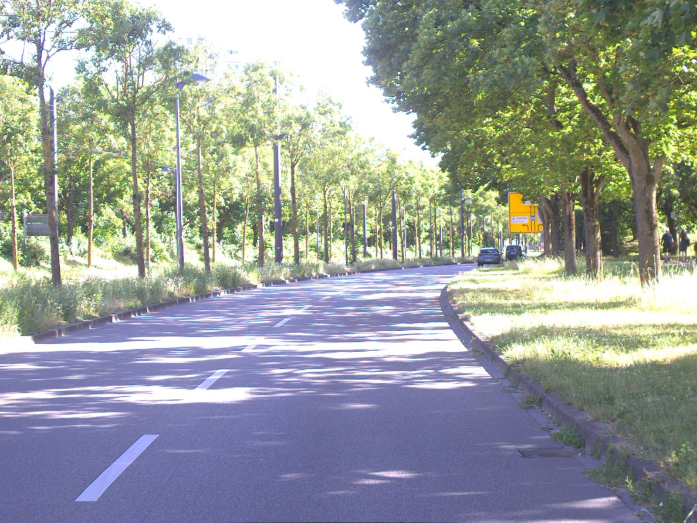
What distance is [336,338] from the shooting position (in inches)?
926

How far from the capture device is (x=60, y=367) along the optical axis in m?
18.0

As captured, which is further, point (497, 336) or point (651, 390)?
point (497, 336)

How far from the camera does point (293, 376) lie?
16908 mm

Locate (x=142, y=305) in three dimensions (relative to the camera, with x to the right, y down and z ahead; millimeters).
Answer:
(-4314, 907, 31234)

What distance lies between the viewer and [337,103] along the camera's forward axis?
6722 centimetres

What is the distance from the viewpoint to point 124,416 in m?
13.0

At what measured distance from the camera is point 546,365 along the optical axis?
623 inches

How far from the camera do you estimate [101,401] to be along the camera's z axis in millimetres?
14348

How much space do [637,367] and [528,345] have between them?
2.96 meters

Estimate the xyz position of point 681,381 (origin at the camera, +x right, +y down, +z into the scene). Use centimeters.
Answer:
(293, 105, 1315)

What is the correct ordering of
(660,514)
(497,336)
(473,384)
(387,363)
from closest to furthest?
(660,514)
(473,384)
(387,363)
(497,336)

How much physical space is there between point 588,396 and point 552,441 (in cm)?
120

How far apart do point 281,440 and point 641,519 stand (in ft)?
12.6

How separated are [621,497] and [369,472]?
6.02 ft

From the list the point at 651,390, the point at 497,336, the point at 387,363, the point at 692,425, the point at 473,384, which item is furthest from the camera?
the point at 497,336

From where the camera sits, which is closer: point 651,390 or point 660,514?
point 660,514

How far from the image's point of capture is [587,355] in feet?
54.8

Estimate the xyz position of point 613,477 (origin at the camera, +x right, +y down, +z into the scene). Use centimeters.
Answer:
(168, 136, 950)

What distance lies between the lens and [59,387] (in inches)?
615

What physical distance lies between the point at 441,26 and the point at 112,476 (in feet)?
64.5

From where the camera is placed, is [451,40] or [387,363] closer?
[387,363]

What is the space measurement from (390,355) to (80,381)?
5.12 meters
